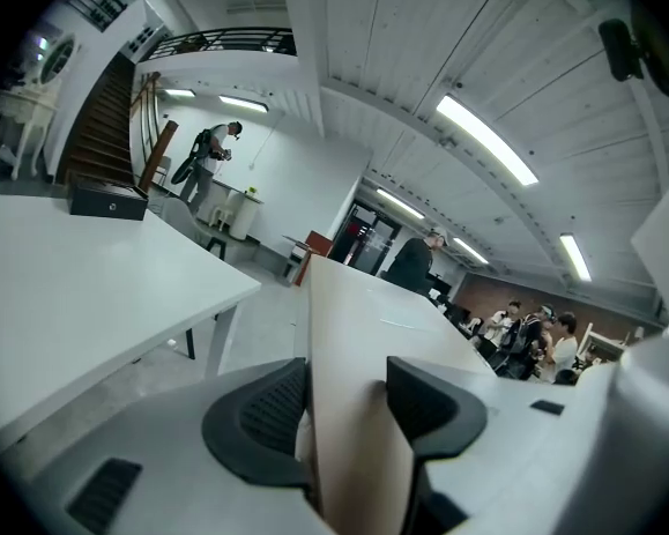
What's the straight distance from point [252, 333] over to point [279, 288], in feet?
Answer:
4.4
What's the straight distance from point [389, 398] over to point [309, 163], in feet?
Answer:
12.8
What's the straight distance from point [255, 230] over to point [281, 205], in feet?
Answer:
2.4
So how far away from us is point [252, 333] in this picture, in feet?
Answer:
4.8
